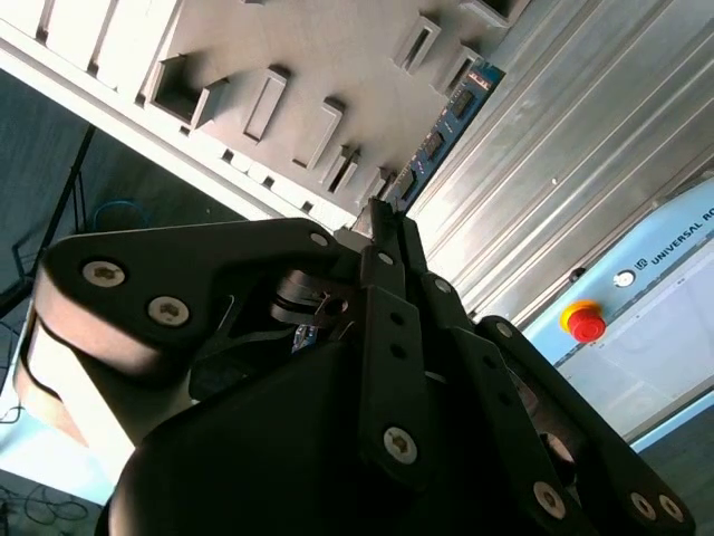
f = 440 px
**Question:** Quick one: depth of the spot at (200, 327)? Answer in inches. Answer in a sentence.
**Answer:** The depth of the spot at (200, 327) is 3.0 in.

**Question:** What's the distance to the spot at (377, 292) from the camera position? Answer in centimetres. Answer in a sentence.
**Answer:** Measured from the camera, the spot at (377, 292) is 10.3 cm away.

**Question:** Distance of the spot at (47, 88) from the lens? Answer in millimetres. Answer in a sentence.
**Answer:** The spot at (47, 88) lies at roughly 351 mm from the camera.

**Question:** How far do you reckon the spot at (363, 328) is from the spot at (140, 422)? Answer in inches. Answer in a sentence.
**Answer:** The spot at (363, 328) and the spot at (140, 422) sit about 1.7 in from each other.

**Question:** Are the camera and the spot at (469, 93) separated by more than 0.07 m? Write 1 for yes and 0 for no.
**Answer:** 1

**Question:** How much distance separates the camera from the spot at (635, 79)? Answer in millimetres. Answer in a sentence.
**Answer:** The z-distance from the camera to the spot at (635, 79) is 329 mm.

